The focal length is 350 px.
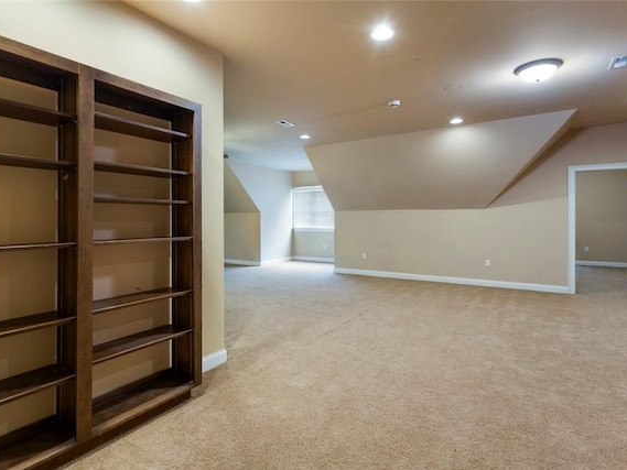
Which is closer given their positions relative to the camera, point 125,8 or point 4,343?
point 4,343

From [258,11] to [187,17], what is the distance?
474 millimetres

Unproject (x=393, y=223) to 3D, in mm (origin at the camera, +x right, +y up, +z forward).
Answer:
(1628, 224, 7083)

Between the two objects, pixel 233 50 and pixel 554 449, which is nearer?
pixel 554 449

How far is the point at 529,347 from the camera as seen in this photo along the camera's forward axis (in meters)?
3.26

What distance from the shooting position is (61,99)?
5.86 feet

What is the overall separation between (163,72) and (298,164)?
245 inches

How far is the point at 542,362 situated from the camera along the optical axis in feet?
9.57

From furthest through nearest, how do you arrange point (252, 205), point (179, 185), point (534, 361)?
point (252, 205) → point (534, 361) → point (179, 185)

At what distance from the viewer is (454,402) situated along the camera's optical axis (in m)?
2.29

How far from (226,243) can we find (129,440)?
26.2 feet

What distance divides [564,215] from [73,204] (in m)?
6.28

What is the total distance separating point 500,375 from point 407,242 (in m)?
4.35

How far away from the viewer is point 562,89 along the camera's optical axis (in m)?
3.71

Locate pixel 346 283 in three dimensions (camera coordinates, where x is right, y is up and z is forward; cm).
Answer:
(61, -90, 648)

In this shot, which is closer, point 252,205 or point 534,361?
point 534,361

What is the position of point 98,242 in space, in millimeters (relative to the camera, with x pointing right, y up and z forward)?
(-1120, -40, 1784)

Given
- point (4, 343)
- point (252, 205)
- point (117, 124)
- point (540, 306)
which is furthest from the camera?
point (252, 205)

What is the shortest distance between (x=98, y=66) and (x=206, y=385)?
217 centimetres

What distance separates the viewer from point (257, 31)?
8.18ft

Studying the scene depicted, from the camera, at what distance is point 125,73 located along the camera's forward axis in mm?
2118

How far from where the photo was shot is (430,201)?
21.5 feet

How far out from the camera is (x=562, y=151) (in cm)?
542
